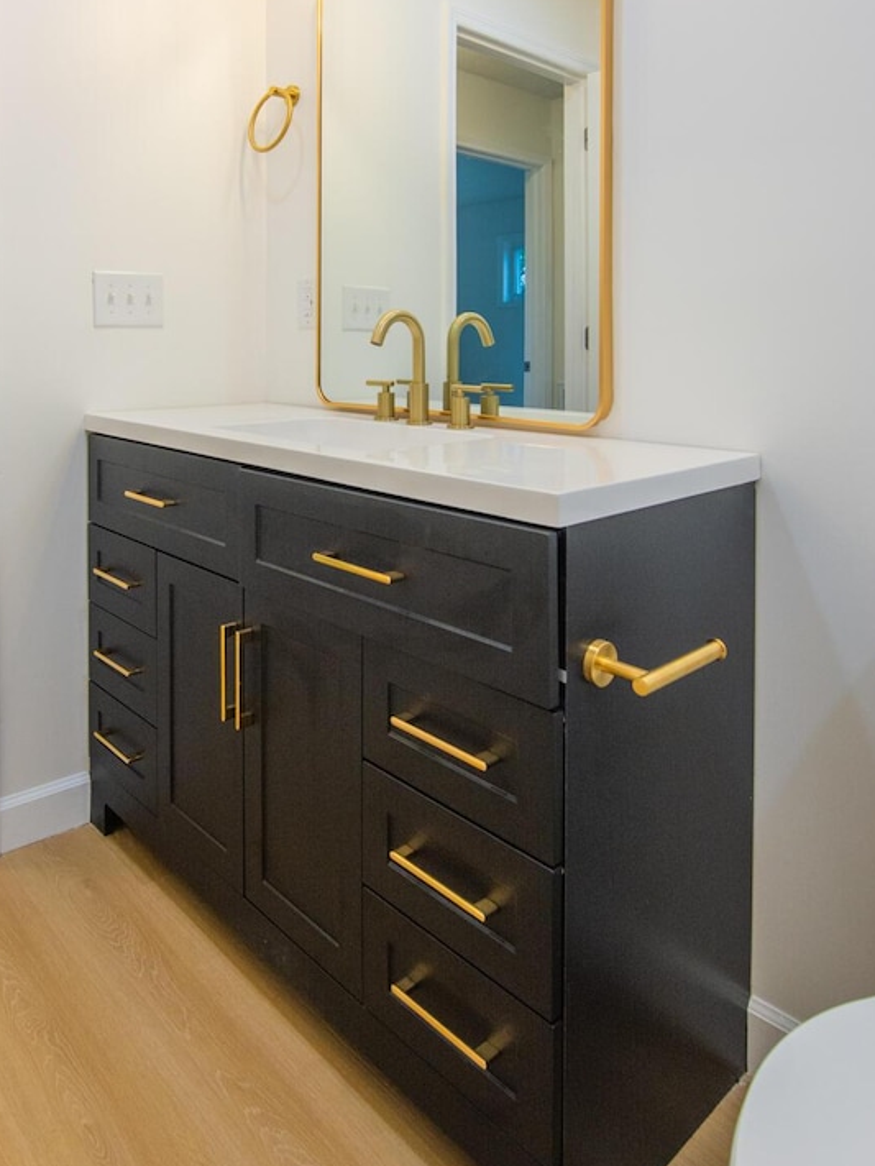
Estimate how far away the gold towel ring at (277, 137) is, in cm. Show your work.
Opposite edges: (284, 85), (257, 154)
Real size ~ 16.0 cm
Apparent size = sqrt((284 - 257)**2 + (154 - 85)**2) = 74 px
Focal length ~ 990 px
Distance = focal length * real size / apparent size = 990 * 16.0 / 74 = 214.1 cm
